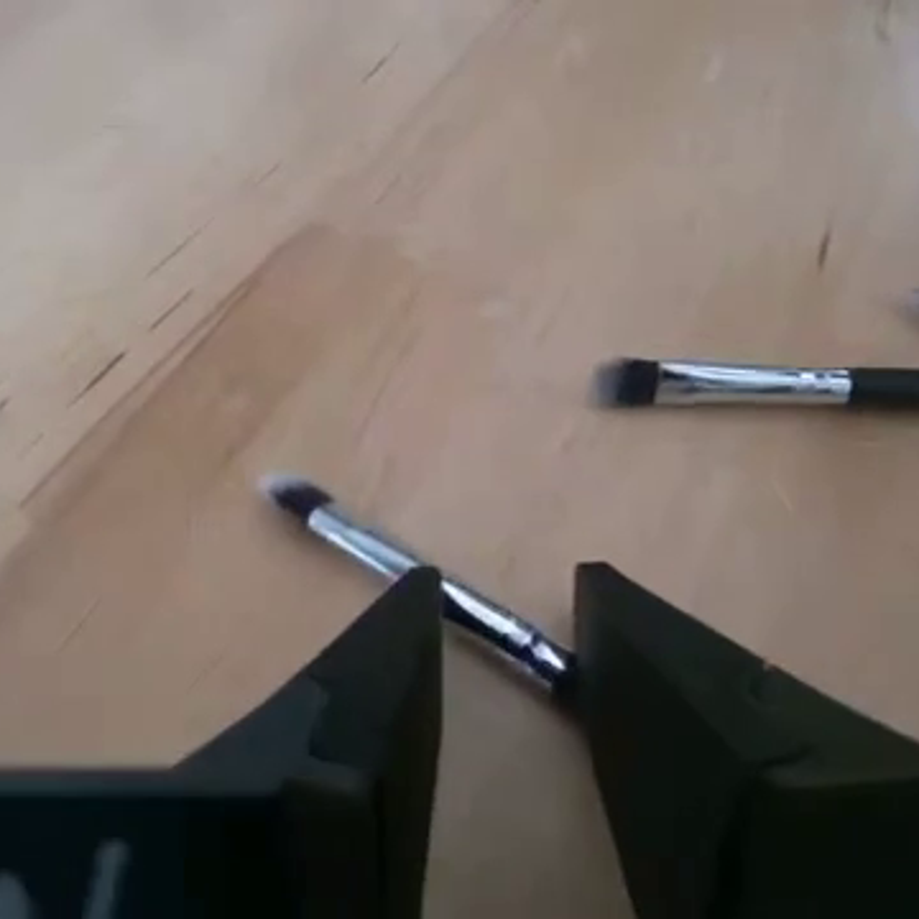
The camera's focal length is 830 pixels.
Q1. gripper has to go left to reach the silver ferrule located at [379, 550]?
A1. yes

